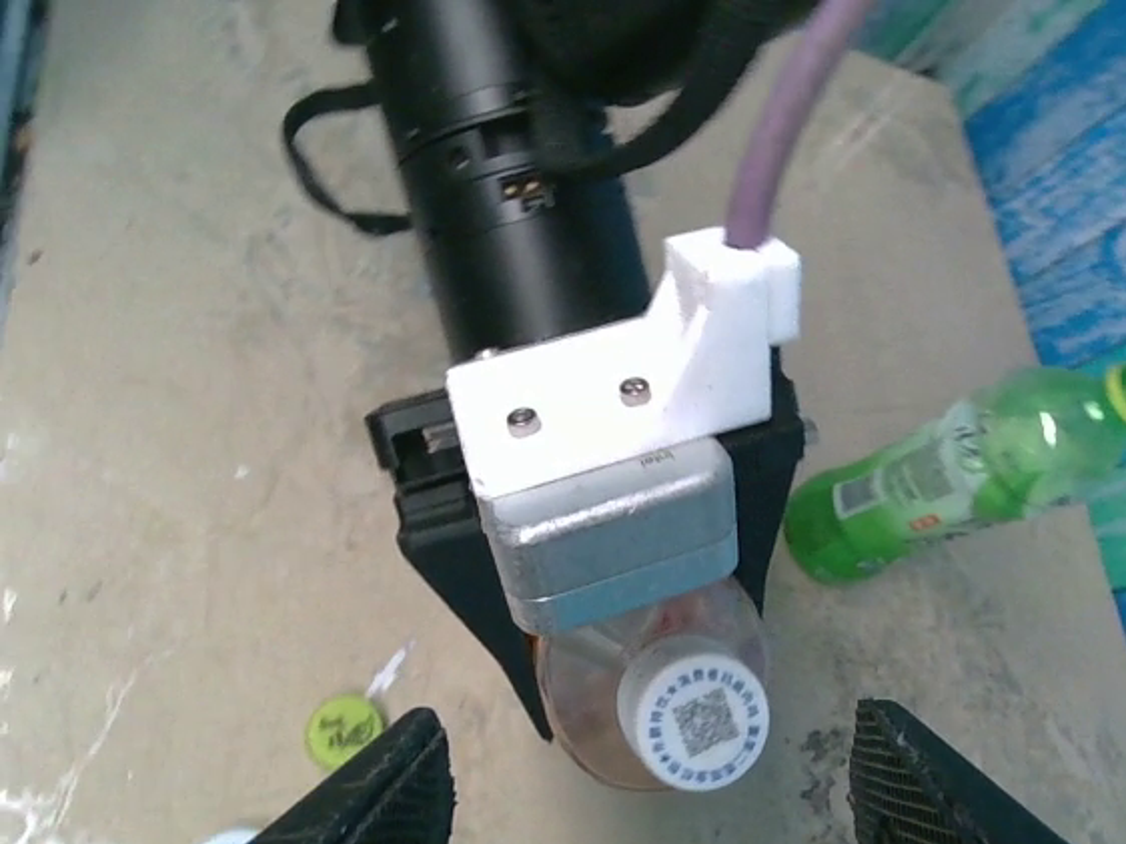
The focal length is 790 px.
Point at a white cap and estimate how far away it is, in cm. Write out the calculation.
Location: (692, 702)
Edge pixels: (637, 657), (749, 769)
Apparent span = sqrt((749 - 637)**2 + (769 - 657)**2) = 158 px
Real span ~ 3.3 cm
Depth = focal length * real span / apparent span = 790 * 3.3 / 158 = 16.5 cm
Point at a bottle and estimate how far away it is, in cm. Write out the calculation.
Location: (1022, 446)
Edge pixels: (962, 399), (1007, 519)
Apparent span = sqrt((1007 - 962)**2 + (519 - 399)**2) = 128 px
Real span ~ 6.0 cm
Depth = focal length * real span / apparent span = 790 * 6.0 / 128 = 37.0 cm
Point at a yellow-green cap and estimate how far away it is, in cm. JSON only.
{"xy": [345, 722], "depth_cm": 32.6}
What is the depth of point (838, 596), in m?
0.483
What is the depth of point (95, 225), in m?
0.354
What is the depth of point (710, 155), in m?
0.570
